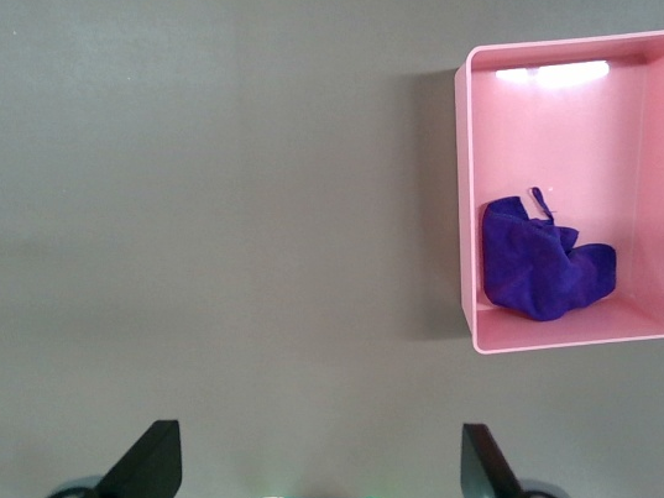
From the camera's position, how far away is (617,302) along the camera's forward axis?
588 mm

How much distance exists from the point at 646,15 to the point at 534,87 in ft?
0.46

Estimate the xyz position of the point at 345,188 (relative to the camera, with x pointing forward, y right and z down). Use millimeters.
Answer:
(579, 17, -73)

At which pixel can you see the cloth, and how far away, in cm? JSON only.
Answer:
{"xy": [540, 265], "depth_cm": 54.3}

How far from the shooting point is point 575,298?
55.8cm

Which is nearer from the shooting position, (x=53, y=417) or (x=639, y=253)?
(x=639, y=253)

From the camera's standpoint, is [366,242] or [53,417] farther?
[53,417]

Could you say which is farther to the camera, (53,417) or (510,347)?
(53,417)

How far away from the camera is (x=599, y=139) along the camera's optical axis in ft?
1.81

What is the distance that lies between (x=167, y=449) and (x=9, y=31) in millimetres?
592

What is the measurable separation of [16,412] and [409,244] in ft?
1.93

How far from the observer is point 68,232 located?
23.91 inches

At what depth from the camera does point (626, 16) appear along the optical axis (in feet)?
1.70

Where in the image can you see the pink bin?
[463, 209]

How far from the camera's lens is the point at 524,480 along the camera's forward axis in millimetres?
679

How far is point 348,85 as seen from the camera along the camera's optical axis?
0.55 meters

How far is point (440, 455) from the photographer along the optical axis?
673 millimetres

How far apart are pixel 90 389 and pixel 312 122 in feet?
1.54

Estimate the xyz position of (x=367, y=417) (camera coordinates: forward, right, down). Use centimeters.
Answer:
(66.1, 5.1, 23.5)
